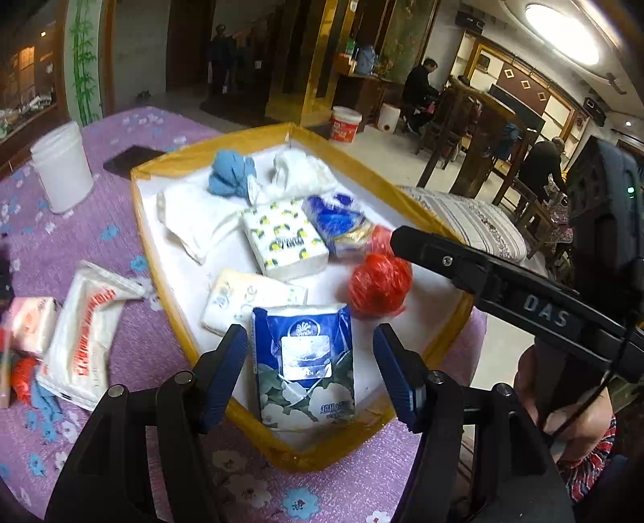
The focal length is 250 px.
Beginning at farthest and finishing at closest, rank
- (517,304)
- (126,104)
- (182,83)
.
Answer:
(182,83) → (126,104) → (517,304)

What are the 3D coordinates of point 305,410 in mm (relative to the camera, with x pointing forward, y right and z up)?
(117, -2, -79)

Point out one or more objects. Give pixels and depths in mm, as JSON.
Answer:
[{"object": "purple floral tablecloth", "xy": [120, 133], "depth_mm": 372}]

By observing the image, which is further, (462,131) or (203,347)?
(462,131)

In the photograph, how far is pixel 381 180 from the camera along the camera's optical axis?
25.4cm

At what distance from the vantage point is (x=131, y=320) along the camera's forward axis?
158 millimetres

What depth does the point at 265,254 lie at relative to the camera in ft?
0.610

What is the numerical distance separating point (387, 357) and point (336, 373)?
0.044 m

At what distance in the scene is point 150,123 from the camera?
1.321ft

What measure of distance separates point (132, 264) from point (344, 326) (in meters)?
0.197

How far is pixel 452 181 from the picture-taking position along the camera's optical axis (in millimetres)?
2358

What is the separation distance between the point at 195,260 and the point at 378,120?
353.8 cm

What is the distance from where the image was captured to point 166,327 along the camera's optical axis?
16.3cm

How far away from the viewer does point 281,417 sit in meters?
0.114

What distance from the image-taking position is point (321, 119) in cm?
205.6

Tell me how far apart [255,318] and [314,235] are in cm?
9.8

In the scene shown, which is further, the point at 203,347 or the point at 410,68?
the point at 410,68

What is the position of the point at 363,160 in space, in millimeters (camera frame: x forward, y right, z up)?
(2143, 507, 970)
